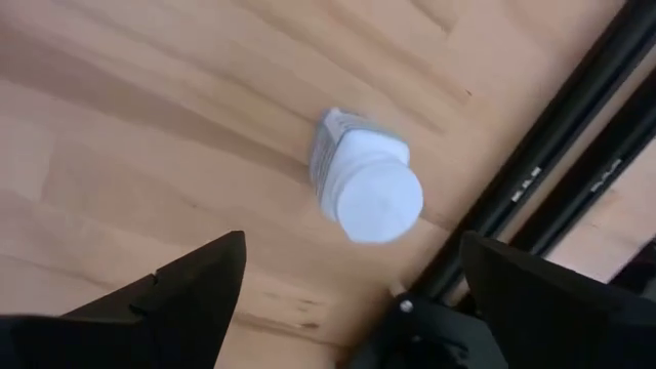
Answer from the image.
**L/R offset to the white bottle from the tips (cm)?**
Right 0.8 centimetres.

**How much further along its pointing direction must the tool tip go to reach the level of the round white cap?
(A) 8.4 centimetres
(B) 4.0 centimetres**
(B)

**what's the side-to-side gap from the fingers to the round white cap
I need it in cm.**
Right 1.3 centimetres.

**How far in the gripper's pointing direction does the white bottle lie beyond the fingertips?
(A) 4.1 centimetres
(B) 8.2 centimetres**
(A)

